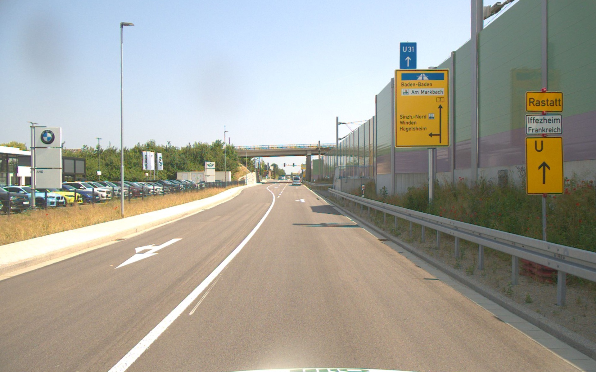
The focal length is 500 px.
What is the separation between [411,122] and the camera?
1751 cm

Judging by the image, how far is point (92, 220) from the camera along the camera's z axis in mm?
18358

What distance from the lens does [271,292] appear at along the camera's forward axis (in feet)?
24.1

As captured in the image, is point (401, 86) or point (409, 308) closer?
point (409, 308)

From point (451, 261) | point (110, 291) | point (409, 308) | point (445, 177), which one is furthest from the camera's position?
point (445, 177)

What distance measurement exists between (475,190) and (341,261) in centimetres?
639

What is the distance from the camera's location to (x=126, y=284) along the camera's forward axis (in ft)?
26.3

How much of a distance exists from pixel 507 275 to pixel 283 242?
6204mm

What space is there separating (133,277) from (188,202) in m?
25.1

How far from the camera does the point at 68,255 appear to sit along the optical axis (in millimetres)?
11614

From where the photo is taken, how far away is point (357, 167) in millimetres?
42612

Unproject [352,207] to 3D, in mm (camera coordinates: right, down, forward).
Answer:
(2786, 1314, 28102)

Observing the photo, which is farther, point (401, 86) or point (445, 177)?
point (445, 177)

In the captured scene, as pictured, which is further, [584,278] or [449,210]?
[449,210]

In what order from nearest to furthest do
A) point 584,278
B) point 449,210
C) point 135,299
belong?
point 584,278 → point 135,299 → point 449,210

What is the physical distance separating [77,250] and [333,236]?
6901mm

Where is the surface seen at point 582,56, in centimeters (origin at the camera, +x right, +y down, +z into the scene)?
(633, -274, 1135)

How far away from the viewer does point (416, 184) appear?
2394 cm

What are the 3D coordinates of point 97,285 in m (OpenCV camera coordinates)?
(-3.30, 1.57, 8.03)

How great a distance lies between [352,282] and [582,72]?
7.51 meters

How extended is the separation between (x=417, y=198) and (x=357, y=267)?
1081 cm

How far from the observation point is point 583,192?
386 inches

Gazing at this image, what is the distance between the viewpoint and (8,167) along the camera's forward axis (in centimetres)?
7326
